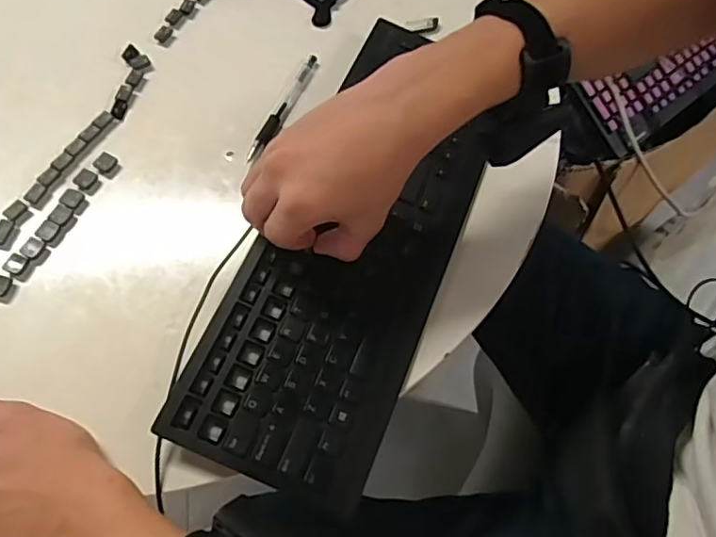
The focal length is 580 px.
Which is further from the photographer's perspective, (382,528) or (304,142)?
(382,528)

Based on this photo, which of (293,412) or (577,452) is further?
(577,452)

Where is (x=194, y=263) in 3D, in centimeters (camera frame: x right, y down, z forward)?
(-12.9, -0.4, 46.1)

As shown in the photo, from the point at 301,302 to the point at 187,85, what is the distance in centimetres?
24.5

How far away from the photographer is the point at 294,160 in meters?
0.361

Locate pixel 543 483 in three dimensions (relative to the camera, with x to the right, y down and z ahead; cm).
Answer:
(17.4, 20.3, 55.0)

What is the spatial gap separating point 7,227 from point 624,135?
0.769m

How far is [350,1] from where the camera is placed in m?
0.600

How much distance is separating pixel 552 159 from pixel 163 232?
328mm

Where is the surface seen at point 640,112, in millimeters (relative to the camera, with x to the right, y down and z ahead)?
(402, -222, 835)

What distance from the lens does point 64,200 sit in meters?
0.468

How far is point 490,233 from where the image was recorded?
19.35 inches

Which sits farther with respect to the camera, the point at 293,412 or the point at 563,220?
the point at 563,220

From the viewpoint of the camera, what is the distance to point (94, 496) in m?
0.341

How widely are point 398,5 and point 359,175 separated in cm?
32.9

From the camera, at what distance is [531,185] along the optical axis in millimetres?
496

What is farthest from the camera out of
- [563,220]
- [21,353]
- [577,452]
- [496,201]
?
[563,220]

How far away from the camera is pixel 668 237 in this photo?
111.4 cm

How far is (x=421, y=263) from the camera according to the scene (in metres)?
0.463

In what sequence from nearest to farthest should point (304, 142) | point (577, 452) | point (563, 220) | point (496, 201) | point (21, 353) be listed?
point (304, 142) → point (21, 353) → point (496, 201) → point (577, 452) → point (563, 220)

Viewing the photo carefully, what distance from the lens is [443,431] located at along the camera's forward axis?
3.750 ft

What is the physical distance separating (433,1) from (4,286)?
496mm

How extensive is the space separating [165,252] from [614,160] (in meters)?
0.647
